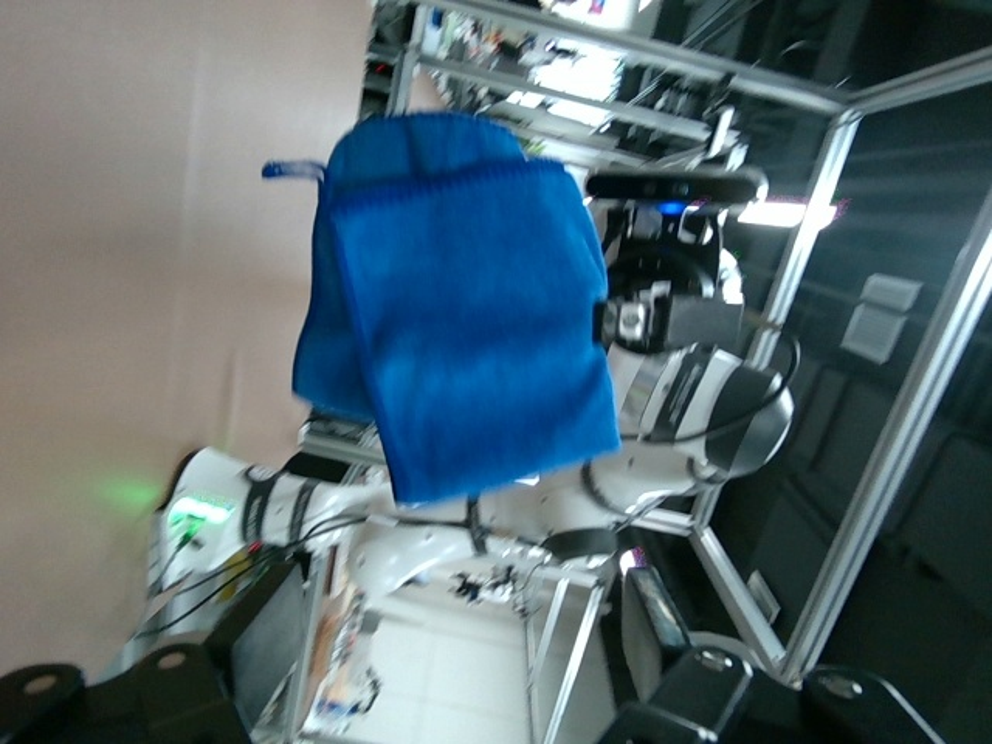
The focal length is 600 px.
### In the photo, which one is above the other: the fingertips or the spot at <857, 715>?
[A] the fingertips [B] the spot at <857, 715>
[A] the fingertips

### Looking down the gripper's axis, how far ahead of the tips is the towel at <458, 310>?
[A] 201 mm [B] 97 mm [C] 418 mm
[B] 97 mm

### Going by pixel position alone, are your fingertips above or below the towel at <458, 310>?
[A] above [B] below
[B] below

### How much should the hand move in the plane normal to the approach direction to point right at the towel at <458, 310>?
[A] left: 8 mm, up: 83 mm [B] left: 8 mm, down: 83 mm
[A] left: 8 mm, up: 83 mm

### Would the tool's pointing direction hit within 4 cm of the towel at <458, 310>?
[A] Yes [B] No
[B] No

